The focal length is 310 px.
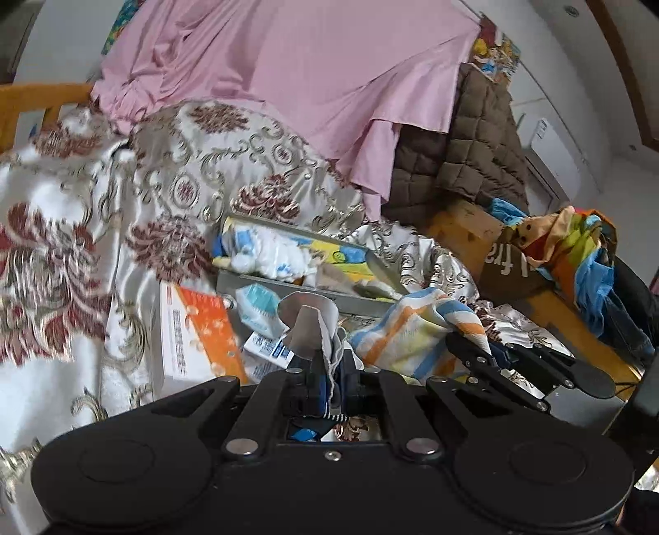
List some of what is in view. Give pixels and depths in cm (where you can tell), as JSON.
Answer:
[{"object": "grey-white cloth", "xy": [309, 324]}, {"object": "grey tray", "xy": [304, 288]}, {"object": "pink sheet", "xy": [309, 74], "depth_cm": 95.7}, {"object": "brown quilted coat", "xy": [465, 156], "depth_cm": 80.0}, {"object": "floral satin cover", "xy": [82, 246], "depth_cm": 24.8}, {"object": "orange-white box", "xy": [193, 329], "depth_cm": 26.2}]

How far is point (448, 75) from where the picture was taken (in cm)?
81.4

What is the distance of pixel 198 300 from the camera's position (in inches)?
11.89

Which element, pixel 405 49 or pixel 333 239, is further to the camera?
pixel 405 49

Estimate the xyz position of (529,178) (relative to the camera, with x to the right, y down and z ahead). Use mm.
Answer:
(1325, -713, 1691)

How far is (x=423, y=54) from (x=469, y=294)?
1.066 metres

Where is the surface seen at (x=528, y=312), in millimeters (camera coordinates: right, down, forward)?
(451, 66, 610)

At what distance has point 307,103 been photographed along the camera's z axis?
101.5 centimetres

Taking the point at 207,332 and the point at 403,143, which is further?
the point at 403,143

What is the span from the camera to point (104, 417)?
0.543 feet

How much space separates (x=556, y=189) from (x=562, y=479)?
236.9 centimetres

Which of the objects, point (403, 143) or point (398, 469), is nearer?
point (398, 469)

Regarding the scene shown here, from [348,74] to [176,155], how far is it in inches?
31.96

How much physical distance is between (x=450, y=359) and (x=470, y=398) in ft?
0.592

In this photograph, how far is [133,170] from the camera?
1.423ft

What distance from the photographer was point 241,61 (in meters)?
0.845

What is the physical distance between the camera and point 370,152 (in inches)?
34.98

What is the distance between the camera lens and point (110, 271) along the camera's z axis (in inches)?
9.80
